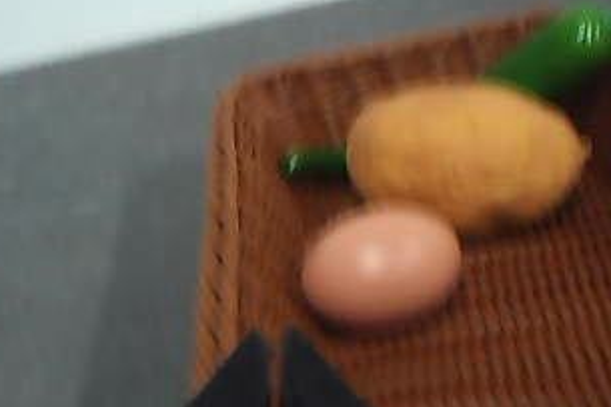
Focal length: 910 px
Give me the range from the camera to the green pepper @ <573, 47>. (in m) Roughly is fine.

It's about 0.40 m away.

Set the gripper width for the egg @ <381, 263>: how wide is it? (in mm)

My estimate is 58 mm.

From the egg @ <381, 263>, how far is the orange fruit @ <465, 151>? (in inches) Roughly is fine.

It comes to 2 in.

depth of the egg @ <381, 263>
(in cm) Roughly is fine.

Looks like 32 cm.

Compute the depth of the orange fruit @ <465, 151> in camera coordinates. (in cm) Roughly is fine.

35 cm, roughly.

